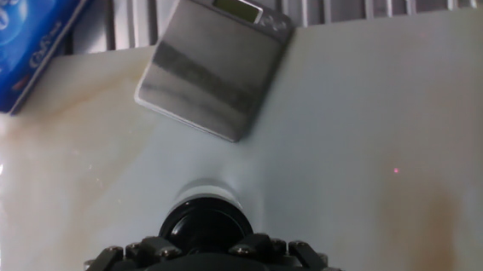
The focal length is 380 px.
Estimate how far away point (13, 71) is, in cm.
31.7
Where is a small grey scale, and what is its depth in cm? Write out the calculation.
Position in the image: (211, 69)
Edges: (162, 36), (268, 84)
Size in pixels = √((268 − 162)² + (84 − 36)²) = 116 px
True size ≈ 10.5 cm
Distance = focal length × true size / size in pixels = 380 × 10.5 / 116 = 34.4 cm
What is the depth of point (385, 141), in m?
0.359
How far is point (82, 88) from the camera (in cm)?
35.7
